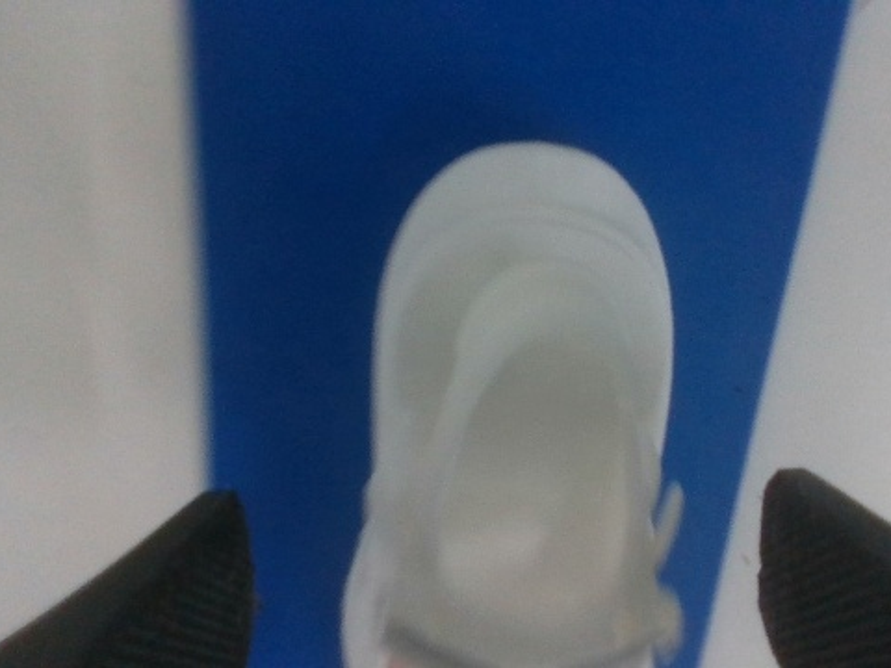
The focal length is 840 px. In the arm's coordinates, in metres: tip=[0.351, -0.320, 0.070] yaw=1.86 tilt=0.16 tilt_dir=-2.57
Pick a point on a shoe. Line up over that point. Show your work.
Shoe: at (520, 427)
Spot straight below the gripper: (519, 462)
Offset right in the image ~ 0.000 m
Offset up in the image ~ 0.006 m
Image right, in the arm's axes = (cos(yaw), sin(yaw)) = (cos(1.86), sin(1.86)) = (-0.285, 0.958)
Image up, in the arm's axes = (-sin(yaw), cos(yaw)) = (-0.958, -0.285)
Move = offset right * image right + offset up * image up = 0.000 * (-0.285, 0.958) + 0.006 * (-0.958, -0.285) = (-0.006, -0.002) m
Target = tip + move = (0.351, -0.320) + (-0.006, -0.002) = (0.345, -0.322) m
Distance to move = sqrt((-0.006)**2 + (-0.002)**2) = 0.006 m
Lined up already (within 0.02 m)? 0.006 < 0.02, so yes
